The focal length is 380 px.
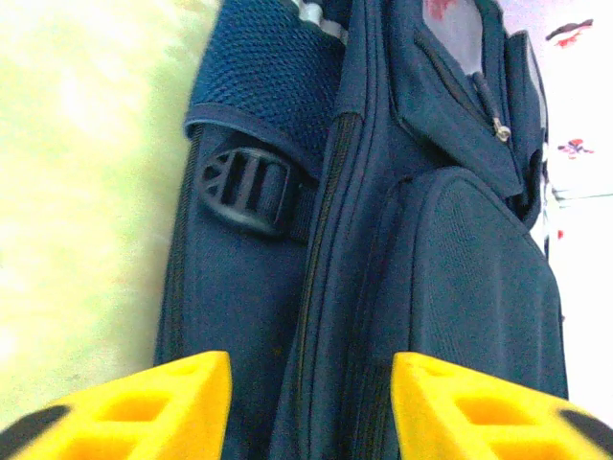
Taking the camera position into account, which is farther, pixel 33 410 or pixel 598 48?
pixel 598 48

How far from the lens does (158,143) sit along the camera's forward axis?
0.177m

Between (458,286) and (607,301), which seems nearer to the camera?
(458,286)

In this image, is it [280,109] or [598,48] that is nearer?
[280,109]

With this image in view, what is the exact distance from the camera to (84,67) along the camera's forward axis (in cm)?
15.6

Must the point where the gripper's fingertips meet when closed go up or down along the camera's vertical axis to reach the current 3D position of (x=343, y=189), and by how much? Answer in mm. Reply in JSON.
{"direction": "up", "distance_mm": 45}

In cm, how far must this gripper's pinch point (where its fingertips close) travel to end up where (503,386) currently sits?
4.4

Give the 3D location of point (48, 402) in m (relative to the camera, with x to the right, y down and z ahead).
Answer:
(-0.098, 0.066, 0.141)

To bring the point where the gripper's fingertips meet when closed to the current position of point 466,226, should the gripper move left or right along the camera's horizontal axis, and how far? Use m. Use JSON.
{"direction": "right", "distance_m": 0.068}

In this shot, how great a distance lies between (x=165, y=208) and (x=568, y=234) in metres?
0.825

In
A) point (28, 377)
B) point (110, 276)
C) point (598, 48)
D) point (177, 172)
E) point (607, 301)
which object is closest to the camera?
point (28, 377)

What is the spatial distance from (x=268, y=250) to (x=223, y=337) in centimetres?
4.0

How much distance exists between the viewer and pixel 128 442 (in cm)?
5.7

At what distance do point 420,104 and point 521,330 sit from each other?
0.122 metres

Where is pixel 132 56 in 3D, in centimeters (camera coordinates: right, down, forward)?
(-7.9, -7.9, 17.0)

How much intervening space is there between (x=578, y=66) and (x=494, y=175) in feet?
1.179

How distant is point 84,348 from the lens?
15.1 cm

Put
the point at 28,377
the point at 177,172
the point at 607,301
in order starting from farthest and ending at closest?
the point at 607,301 → the point at 177,172 → the point at 28,377

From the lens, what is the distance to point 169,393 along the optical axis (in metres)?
0.070

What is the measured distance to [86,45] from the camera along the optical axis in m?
0.156

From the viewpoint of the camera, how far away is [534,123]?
26.1 cm

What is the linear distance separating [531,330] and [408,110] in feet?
0.428

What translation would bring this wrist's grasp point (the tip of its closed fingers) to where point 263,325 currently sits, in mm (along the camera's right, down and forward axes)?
(-18, 8, 55)

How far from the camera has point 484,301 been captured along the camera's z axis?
0.536 feet

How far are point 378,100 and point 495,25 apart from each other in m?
0.181

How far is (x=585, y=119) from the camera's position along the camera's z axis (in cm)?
52.8

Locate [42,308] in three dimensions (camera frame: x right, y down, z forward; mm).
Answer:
(-100, 30, 142)
